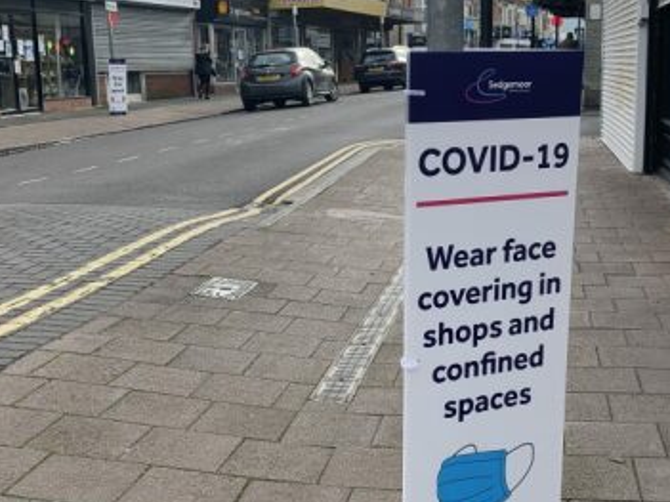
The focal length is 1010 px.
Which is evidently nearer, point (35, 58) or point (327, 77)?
point (35, 58)

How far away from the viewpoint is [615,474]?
3878mm

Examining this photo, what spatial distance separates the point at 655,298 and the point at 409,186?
436cm

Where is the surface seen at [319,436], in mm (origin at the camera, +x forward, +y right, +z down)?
(4321, -63, 788)

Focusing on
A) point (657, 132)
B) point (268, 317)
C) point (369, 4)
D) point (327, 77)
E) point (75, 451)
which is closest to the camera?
point (75, 451)

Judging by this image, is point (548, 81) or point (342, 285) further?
point (342, 285)

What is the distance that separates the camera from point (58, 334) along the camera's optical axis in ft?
18.2

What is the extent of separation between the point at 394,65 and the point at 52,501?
116 ft

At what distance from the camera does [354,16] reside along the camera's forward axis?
48.9 m

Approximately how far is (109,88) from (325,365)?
2071cm

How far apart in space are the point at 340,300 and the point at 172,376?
1.75 m

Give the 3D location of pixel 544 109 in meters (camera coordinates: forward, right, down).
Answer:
(2.67, 0.56, -0.37)

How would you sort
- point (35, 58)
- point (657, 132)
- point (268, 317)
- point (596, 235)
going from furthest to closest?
1. point (35, 58)
2. point (657, 132)
3. point (596, 235)
4. point (268, 317)

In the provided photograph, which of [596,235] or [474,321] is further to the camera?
[596,235]

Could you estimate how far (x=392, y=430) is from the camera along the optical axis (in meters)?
4.37

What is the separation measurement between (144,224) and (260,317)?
3297 millimetres

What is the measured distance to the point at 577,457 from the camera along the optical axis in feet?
13.3

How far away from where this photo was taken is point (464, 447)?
277 cm

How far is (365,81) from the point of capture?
37.8 m

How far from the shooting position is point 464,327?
2695 mm

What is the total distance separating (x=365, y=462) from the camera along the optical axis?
160 inches

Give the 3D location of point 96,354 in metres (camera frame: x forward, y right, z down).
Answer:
(5.25, -1.22, 0.53)

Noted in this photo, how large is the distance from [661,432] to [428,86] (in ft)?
7.97
